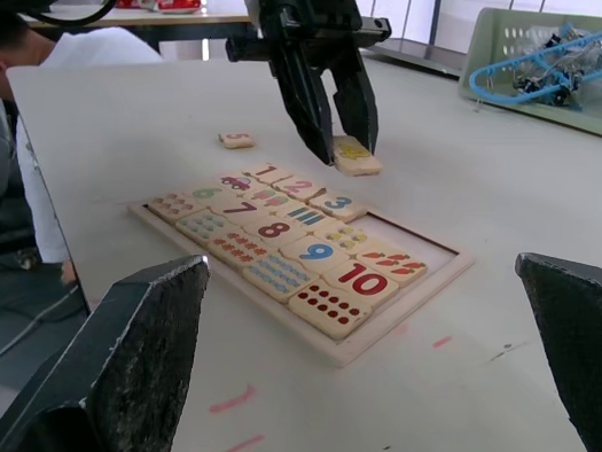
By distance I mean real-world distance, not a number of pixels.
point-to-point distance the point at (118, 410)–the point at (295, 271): 189 millimeters.
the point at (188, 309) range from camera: 91 millimeters.
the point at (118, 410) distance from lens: 62 millimeters.
